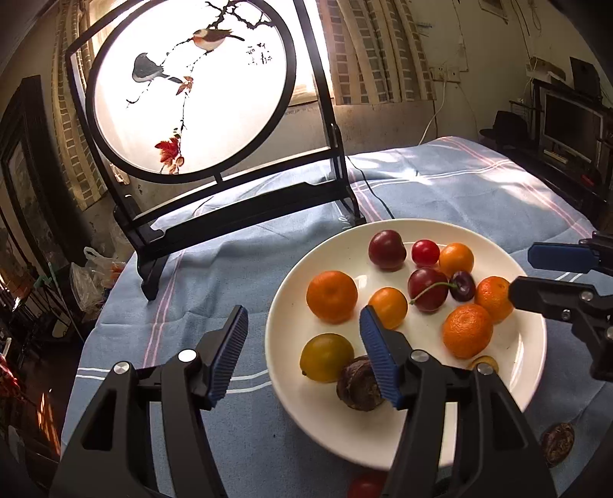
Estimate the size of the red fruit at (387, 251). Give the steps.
Real size ≈ 4.1 cm
Endpoints: (387, 230), (387, 269)
Apparent size = 269 - 230 = 39 px
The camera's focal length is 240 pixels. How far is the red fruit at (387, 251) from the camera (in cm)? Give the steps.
Depth = focal length · real size / apparent size = 240 · 4.1 / 39 = 25.2 cm
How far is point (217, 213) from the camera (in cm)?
33.7
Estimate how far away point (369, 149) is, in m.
0.977
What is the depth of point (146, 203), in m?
1.007
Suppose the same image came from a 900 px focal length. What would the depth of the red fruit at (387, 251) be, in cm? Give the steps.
Depth = focal length · real size / apparent size = 900 · 4.1 / 39 = 94.6 cm
